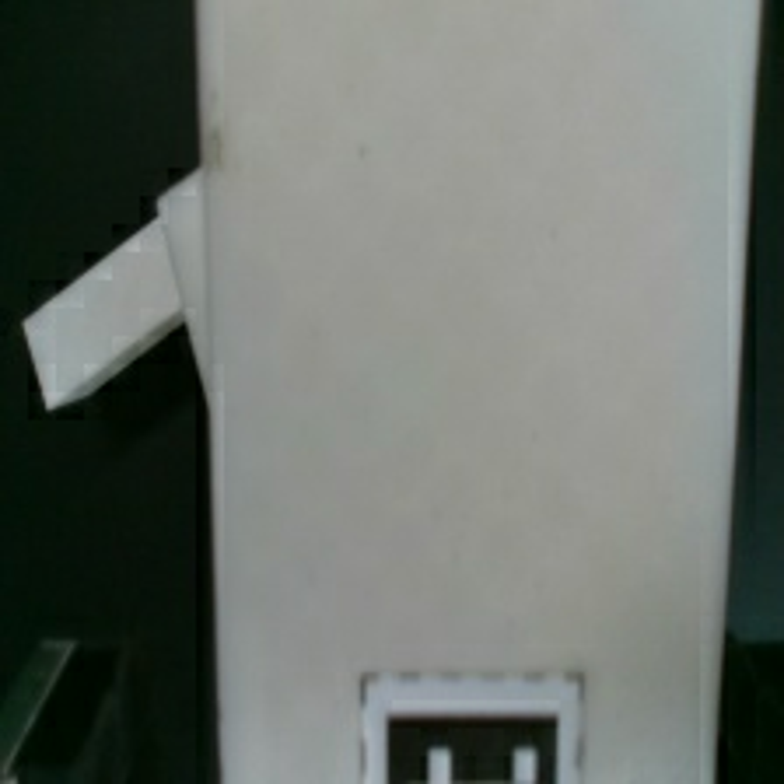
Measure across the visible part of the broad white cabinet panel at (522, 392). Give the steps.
Actual size ≈ 5.6 cm
Edge pixels: (208, 392), (736, 392)
Size in pixels = 736 − 208 = 528 px
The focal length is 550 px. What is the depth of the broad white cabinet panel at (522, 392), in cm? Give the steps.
Depth = focal length × actual size / size in pixels = 550 × 5.6 / 528 = 5.8 cm
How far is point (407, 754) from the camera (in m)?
0.063
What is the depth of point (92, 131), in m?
0.225
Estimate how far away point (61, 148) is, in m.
0.225
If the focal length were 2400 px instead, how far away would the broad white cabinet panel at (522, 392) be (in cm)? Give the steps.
Depth = focal length × actual size / size in pixels = 2400 × 5.6 / 528 = 25.5 cm
